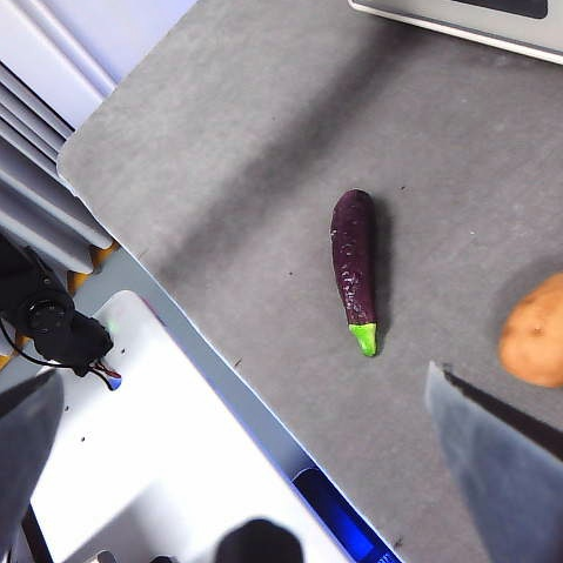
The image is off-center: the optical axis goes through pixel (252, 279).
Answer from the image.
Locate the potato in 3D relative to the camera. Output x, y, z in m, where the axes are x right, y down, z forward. (0.212, 0.033, 0.365)
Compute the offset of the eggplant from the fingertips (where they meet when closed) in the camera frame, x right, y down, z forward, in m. (0.097, -0.083, 0.371)
